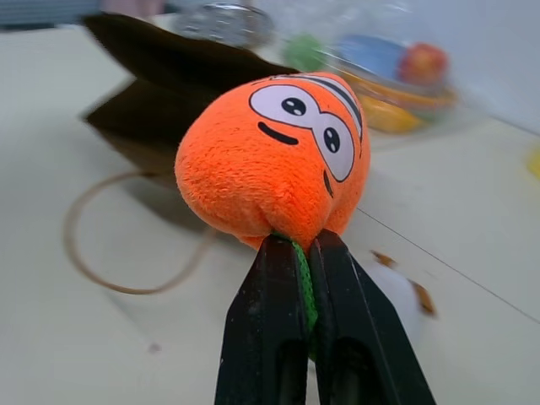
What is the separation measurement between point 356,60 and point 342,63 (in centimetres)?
2.5

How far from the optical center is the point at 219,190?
92 millimetres

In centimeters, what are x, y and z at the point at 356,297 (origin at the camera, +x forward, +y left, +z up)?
(6.8, -1.9, -1.9)

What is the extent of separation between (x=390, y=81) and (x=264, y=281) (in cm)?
46.8

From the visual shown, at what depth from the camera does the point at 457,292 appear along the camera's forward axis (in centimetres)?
26.9

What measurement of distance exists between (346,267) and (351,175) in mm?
53

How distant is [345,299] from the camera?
0.07 meters

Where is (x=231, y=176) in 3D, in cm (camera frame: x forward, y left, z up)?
(9.0, 0.8, 0.7)

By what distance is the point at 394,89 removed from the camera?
0.45m

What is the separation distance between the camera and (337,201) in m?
0.11

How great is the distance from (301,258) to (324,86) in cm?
7.8

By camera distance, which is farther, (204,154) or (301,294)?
(204,154)

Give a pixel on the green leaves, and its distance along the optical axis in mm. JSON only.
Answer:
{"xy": [303, 288], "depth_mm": 74}

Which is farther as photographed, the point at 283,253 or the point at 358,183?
the point at 358,183

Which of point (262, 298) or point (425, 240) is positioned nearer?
point (262, 298)

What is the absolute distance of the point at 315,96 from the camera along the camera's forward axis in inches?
4.71

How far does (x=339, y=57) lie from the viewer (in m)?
0.50

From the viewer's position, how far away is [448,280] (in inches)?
10.93
